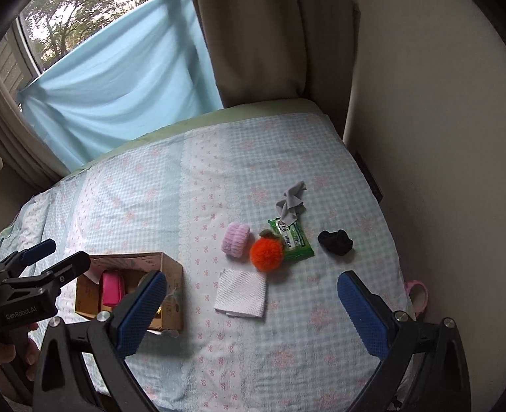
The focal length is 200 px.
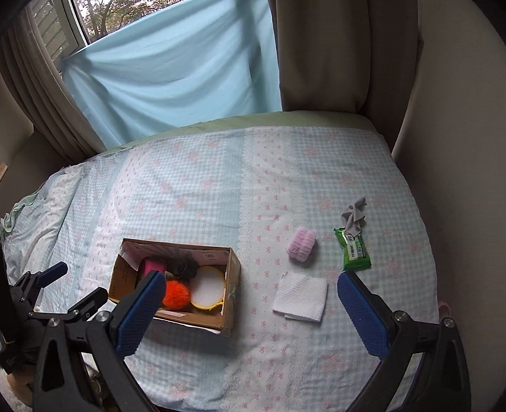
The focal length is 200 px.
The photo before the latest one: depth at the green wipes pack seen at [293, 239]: 44.0 cm
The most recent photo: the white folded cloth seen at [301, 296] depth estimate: 41.8 cm
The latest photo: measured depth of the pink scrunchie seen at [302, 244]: 44.8 cm
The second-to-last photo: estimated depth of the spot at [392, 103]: 47.5 cm
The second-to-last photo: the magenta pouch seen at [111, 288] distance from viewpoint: 42.0 cm
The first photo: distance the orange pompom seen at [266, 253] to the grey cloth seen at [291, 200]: 15.1 cm
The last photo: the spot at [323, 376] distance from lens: 30.2 cm
